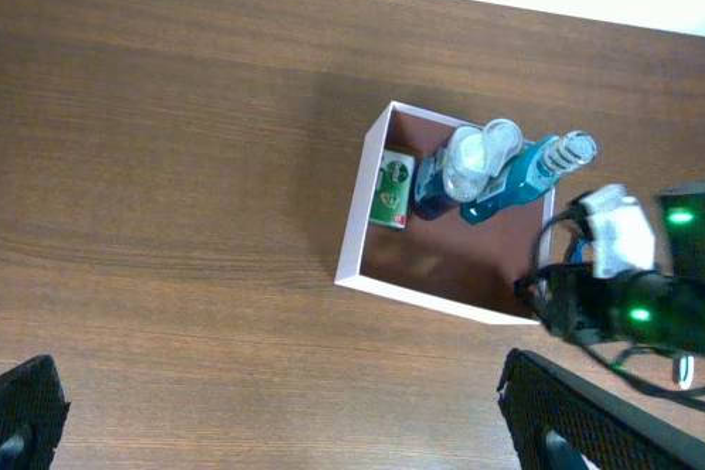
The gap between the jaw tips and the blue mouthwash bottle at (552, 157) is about 40.8 centimeters.
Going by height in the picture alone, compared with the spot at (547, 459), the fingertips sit higher.
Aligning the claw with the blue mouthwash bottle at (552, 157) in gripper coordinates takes 23.8 centimeters to the right and 6.3 centimeters down.
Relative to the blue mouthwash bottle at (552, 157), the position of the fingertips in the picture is lower.
